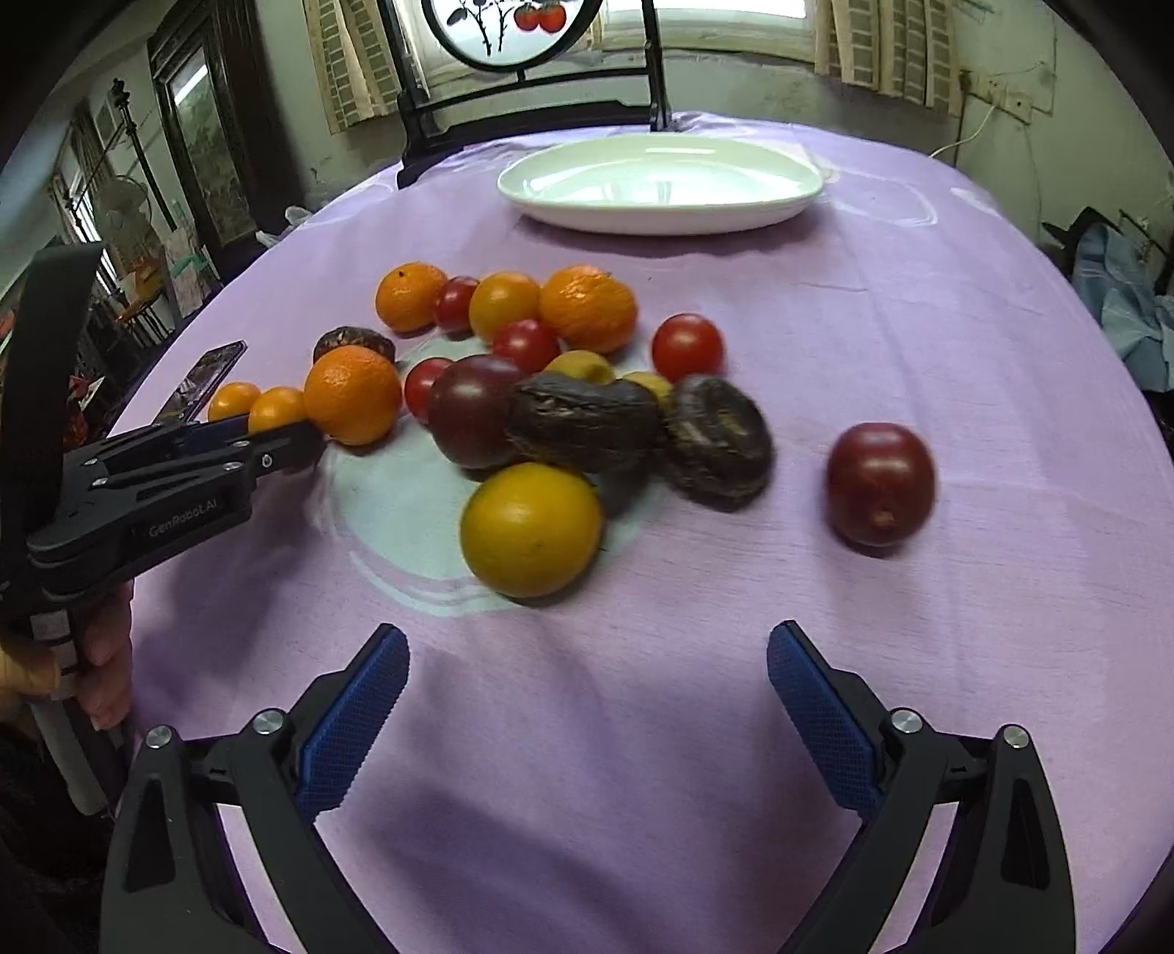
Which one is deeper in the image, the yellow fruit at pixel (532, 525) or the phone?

The phone

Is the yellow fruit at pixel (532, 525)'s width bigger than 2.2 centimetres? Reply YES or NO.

YES

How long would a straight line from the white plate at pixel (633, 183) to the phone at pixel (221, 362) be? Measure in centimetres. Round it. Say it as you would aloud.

Thirty-seven centimetres

